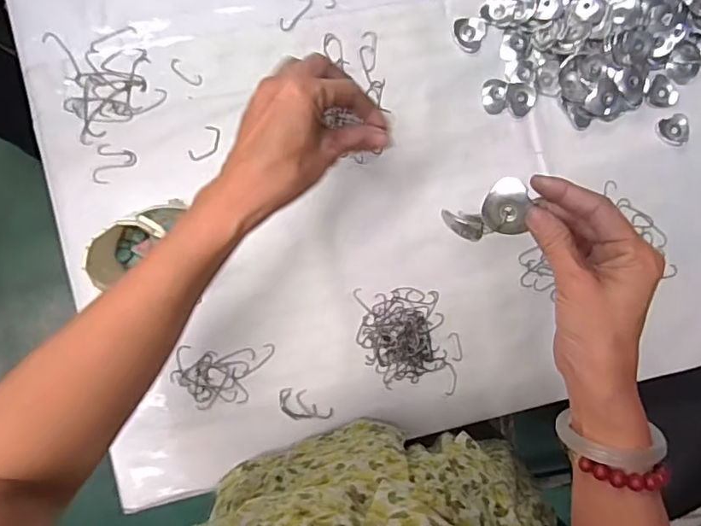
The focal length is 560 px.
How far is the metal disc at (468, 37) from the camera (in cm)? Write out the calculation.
Edge pixels: (470, 17), (470, 53)
Actual span ≈ 3.9 cm
Span in pixels = 53 − 17 = 36 px
Depth = focal length × actual span ÷ span in pixels = 560 × 3.9 ÷ 36 = 60.7 cm
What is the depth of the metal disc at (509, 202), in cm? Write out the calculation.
Edge pixels: (506, 177), (506, 234)
Actual span ≈ 3.5 cm
Span in pixels = 234 − 177 = 57 px
Depth = focal length × actual span ÷ span in pixels = 560 × 3.5 ÷ 57 = 34.4 cm
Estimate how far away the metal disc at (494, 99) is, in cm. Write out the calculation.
Edge pixels: (494, 78), (494, 114)
Actual span ≈ 3.9 cm
Span in pixels = 114 − 78 = 36 px
Depth = focal length × actual span ÷ span in pixels = 560 × 3.9 ÷ 36 = 60.7 cm
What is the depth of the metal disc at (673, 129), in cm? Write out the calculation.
Edge pixels: (657, 129), (689, 129)
Actual span ≈ 3.6 cm
Span in pixels = 689 − 657 = 32 px
Depth = focal length × actual span ÷ span in pixels = 560 × 3.6 ÷ 32 = 63.0 cm
